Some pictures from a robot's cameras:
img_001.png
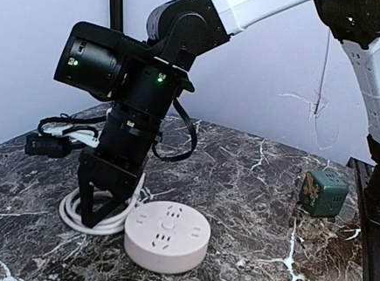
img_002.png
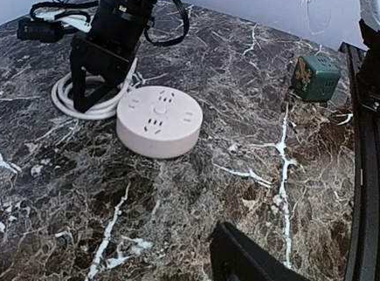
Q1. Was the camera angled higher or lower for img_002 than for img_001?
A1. lower

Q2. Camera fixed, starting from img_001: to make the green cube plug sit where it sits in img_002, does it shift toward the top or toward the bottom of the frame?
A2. toward the top

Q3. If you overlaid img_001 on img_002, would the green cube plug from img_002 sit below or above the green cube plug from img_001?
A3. above

